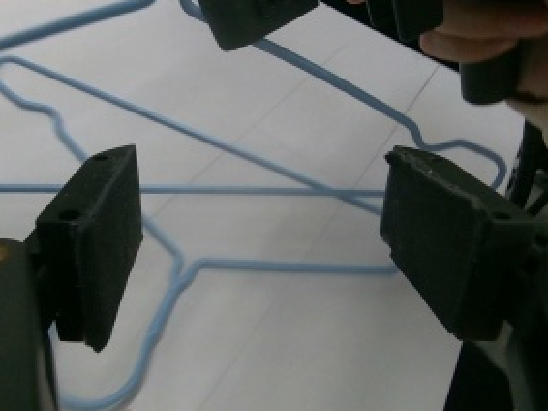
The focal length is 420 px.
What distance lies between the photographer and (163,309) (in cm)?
22.3

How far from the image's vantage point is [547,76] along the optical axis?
0.202m

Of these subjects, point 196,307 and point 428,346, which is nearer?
point 196,307

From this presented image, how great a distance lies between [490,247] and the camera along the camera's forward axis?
0.081m

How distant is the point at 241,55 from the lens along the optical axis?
39.5 centimetres

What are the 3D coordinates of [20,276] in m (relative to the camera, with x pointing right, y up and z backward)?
(-0.041, -0.011, -0.064)

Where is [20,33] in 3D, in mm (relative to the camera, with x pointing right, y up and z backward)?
(-207, 140, -326)

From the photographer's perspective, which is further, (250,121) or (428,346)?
(250,121)

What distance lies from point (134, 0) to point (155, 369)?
1.089 feet

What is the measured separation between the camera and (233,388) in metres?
0.212

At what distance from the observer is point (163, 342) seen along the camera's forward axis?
21.5 cm

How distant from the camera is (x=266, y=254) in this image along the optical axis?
26.7 centimetres

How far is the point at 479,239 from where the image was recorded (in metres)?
0.082

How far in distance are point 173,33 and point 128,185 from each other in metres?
0.330

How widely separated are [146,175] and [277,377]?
0.500ft

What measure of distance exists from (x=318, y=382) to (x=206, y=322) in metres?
0.069

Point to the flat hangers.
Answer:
(233, 266)

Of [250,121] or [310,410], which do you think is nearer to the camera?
[310,410]
